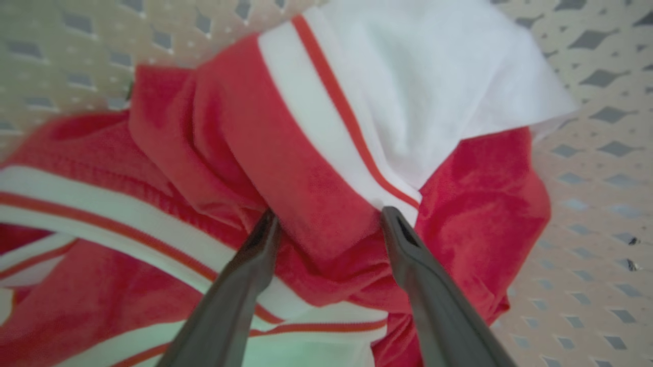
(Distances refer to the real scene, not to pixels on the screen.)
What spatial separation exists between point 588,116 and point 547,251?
6.5 cm

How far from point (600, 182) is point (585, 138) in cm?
1.7

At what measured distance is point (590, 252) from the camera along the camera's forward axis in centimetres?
9.7

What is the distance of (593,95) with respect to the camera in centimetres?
7.5

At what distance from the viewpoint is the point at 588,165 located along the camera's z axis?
86 millimetres

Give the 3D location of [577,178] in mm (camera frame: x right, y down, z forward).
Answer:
(97, -6, 91)

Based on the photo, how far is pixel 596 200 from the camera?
0.088 meters

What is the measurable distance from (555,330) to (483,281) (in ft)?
0.125

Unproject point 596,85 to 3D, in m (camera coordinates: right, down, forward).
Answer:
(0.084, -0.034, 0.072)

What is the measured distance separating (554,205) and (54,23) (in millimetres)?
182

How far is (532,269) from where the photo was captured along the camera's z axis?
12.1 cm

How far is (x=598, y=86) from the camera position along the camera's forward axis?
0.072 m

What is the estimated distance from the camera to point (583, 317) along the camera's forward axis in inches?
4.03

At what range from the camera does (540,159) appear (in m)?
0.101

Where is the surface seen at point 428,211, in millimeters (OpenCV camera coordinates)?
(48, 8, 116)

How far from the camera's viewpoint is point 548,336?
11.5 centimetres

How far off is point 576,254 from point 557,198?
0.085ft

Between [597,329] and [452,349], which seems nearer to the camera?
[452,349]

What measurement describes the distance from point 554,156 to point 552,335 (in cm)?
8.8
